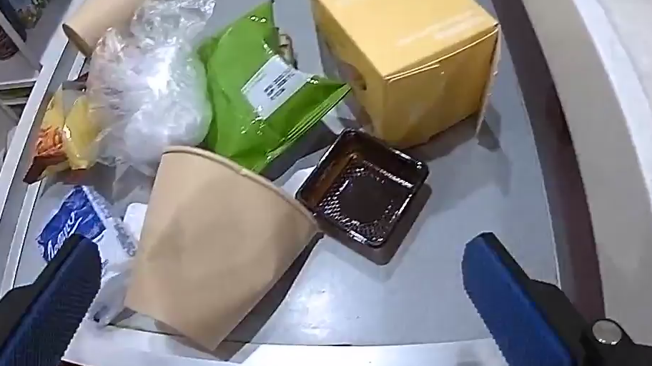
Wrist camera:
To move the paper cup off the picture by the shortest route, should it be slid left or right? left
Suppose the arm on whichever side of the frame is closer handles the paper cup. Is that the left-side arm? yes
